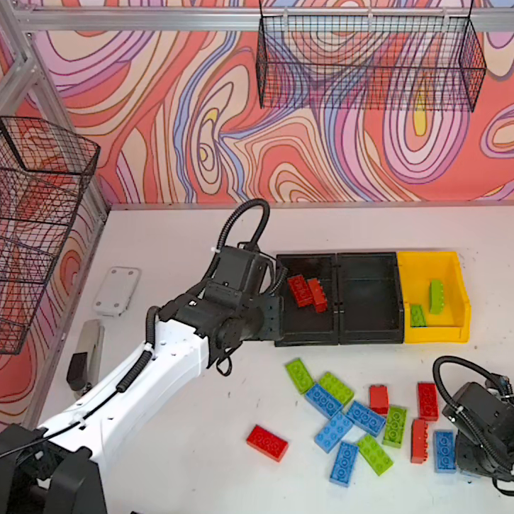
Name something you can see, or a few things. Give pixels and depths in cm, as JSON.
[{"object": "yellow bin", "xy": [417, 271], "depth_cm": 107.8}, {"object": "white plastic plate", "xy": [119, 286], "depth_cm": 107.3}]
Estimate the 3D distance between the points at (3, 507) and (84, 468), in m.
0.08
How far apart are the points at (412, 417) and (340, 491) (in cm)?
17.3
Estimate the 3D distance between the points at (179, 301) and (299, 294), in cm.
45.9
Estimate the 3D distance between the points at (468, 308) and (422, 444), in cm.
26.3
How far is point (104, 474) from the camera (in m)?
0.46
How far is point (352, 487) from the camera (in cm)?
83.5
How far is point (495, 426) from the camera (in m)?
0.65
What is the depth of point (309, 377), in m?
0.95
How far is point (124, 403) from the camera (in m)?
0.48
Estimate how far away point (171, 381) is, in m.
0.54
